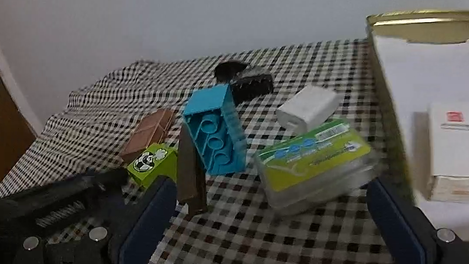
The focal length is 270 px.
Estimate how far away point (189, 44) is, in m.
0.444
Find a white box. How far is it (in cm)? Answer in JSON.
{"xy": [457, 148], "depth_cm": 13.5}
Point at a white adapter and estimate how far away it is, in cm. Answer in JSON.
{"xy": [308, 107], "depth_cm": 22.8}
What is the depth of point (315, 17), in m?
0.360
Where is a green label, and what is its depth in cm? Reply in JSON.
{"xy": [315, 166], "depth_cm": 16.2}
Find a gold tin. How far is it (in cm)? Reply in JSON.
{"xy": [432, 18], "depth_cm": 29.3}
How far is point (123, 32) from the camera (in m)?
0.468
